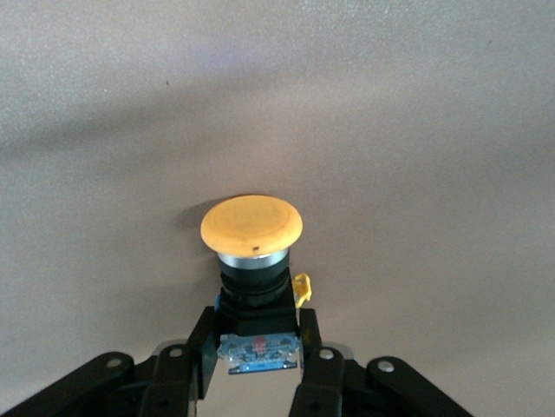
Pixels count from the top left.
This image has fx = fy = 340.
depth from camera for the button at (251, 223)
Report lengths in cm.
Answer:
Roughly 12.5 centimeters.
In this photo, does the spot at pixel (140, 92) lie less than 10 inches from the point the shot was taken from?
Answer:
Yes.
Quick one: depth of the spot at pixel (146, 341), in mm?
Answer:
Roughly 174 millimeters.
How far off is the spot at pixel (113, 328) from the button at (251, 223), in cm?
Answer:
Roughly 10.1 centimeters.
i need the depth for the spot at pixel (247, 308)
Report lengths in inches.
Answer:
Roughly 5.4 inches.
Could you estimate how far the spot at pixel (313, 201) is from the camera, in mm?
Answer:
Roughly 149 millimeters.
